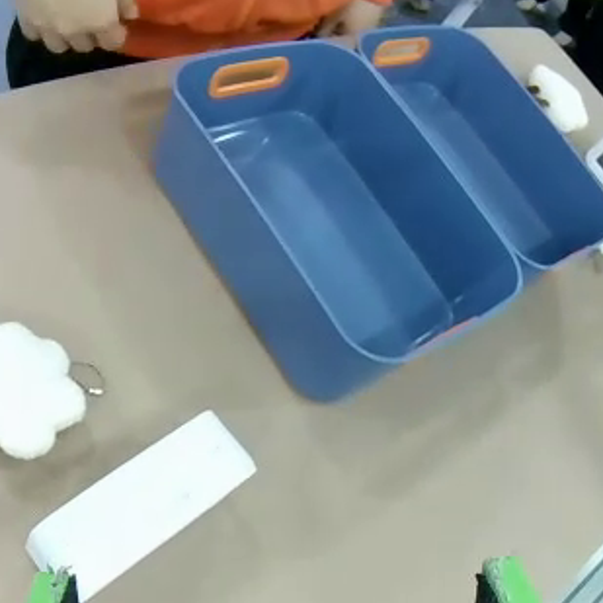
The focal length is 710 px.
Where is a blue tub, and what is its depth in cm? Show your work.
Location: (352, 248)
Edge pixels: (227, 53), (421, 350)
Apparent size = √((421 − 227)² + (350 − 53)²) = 355 px
Real size ≈ 29.4 cm
Distance from the camera = focal length × real size ÷ apparent size = 710 × 29.4 ÷ 355 = 58.8 cm
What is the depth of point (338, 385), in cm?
49.7
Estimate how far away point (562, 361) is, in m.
0.669
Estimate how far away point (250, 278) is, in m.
0.509
